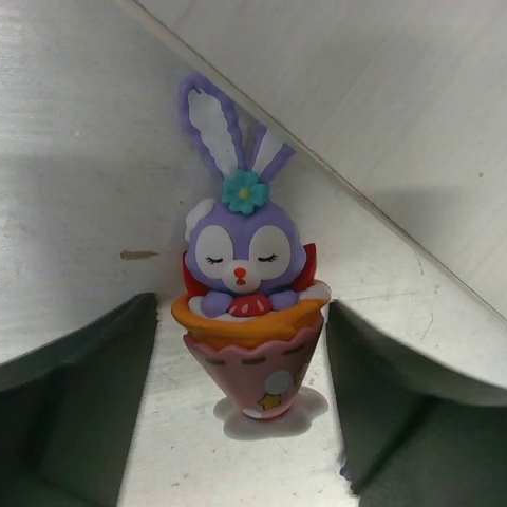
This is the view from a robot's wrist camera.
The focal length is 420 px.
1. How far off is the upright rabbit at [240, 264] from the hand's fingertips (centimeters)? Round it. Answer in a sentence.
The distance from the fingertips to the upright rabbit at [240, 264] is 3 centimeters.
